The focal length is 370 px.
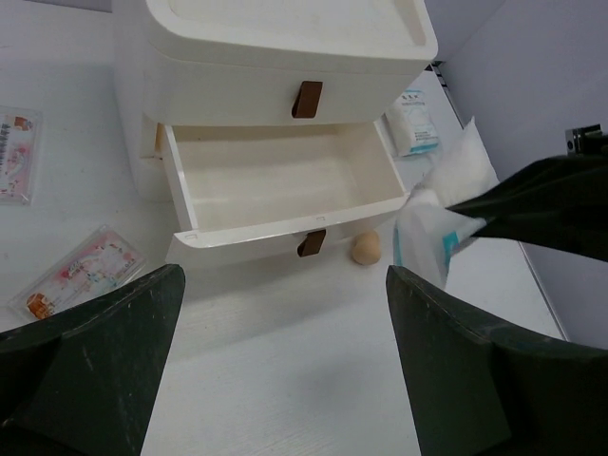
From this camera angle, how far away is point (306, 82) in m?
0.321

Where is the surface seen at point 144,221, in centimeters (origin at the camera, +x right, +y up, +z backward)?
(-17.9, 1.1, -43.8)

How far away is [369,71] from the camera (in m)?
0.335

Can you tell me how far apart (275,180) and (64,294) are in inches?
9.82

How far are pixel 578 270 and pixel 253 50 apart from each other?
0.698 m

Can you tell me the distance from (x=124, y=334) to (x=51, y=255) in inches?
13.91

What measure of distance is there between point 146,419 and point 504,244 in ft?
2.331

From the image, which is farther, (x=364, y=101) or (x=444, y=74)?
(x=444, y=74)

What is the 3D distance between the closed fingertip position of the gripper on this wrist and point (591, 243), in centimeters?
16.9

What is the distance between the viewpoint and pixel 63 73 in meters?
0.467

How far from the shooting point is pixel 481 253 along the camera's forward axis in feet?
2.123

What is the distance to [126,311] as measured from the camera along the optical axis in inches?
4.03

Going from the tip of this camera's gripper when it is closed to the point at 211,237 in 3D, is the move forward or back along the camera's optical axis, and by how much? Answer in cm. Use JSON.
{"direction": "forward", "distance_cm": 15.8}

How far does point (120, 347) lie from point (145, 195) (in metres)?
0.374

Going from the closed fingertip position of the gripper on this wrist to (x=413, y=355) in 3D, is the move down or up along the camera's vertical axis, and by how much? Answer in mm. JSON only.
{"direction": "down", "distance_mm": 22}

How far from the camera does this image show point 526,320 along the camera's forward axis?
0.627 metres

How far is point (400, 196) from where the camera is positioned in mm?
415

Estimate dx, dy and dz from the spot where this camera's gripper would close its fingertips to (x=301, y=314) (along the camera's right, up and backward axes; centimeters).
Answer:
(1.1, -8.8, -32.2)

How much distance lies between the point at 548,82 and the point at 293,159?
21.72 inches

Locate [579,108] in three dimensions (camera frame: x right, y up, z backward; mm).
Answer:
(490, 213, -639)

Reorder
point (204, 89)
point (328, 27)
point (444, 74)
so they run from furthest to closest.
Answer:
point (444, 74) → point (328, 27) → point (204, 89)

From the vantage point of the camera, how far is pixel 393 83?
14.38 inches

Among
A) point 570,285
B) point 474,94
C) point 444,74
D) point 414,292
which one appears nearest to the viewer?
point 414,292

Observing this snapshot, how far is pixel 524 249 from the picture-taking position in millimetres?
731

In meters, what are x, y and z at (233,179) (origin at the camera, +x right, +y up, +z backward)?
(-0.070, 0.058, -0.411)

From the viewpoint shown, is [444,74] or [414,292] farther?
[444,74]

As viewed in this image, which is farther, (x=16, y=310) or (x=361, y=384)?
(x=361, y=384)
